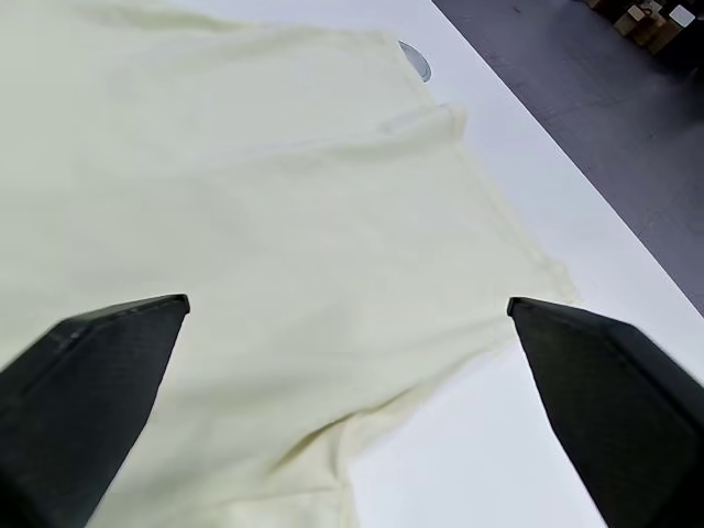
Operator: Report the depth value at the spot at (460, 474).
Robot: Around 171 mm.
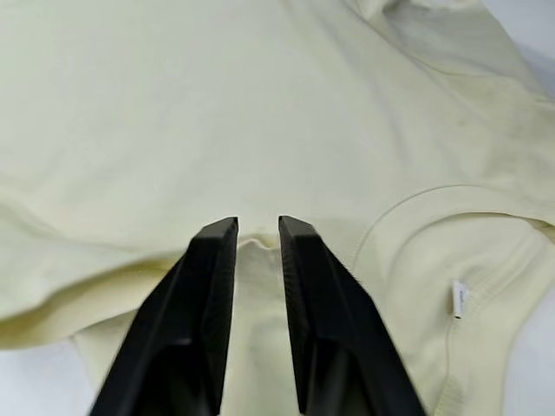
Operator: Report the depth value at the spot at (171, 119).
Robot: Around 181 mm.
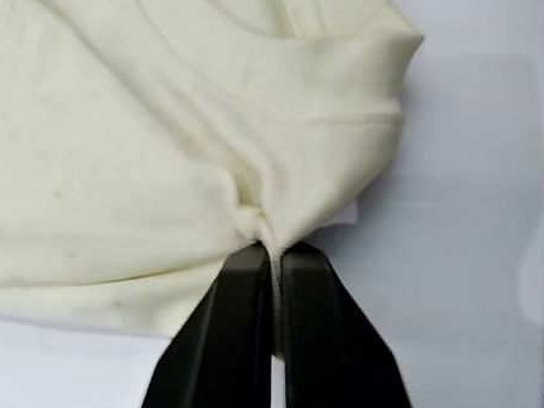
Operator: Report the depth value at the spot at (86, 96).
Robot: Around 132 mm.
